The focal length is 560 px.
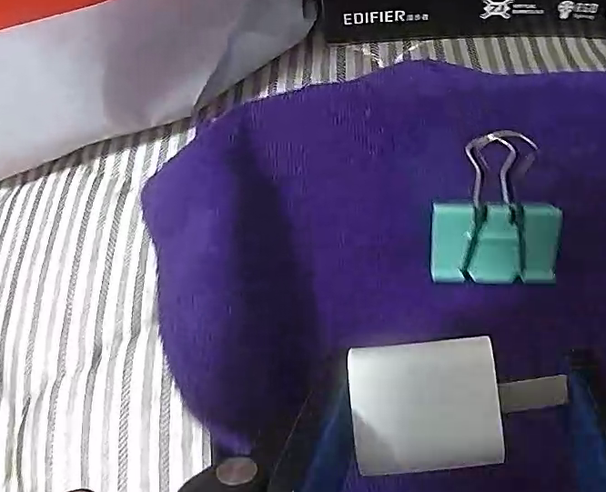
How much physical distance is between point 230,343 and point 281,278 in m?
0.03

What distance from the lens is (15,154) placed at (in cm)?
22.3

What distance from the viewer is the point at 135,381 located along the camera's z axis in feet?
0.63

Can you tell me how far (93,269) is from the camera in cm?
21.8

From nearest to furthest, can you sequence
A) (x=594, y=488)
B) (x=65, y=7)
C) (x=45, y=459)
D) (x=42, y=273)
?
(x=594, y=488) → (x=65, y=7) → (x=45, y=459) → (x=42, y=273)

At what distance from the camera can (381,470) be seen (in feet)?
0.33

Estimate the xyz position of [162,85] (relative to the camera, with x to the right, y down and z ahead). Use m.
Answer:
(-0.059, -0.062, 0.216)

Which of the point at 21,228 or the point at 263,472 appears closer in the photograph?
the point at 263,472

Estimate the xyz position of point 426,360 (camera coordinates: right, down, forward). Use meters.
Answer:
(0.022, 0.022, 0.101)

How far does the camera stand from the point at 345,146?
7.59 inches

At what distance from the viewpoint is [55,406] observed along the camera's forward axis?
19.2 cm

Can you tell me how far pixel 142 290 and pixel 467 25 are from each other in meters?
0.19

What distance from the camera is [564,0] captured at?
223 mm

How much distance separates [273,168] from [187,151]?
0.03 metres

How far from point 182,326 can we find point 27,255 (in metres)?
0.12

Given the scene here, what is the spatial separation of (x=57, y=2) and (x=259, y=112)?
82 mm

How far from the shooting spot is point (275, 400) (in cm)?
14.9

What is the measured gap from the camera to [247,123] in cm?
19.3

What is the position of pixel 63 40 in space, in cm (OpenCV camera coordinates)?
(-8.7, -6.7, 17.1)

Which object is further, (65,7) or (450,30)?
(450,30)

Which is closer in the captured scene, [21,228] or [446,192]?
[446,192]

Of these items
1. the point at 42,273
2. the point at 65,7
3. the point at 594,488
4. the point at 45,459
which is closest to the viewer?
the point at 594,488
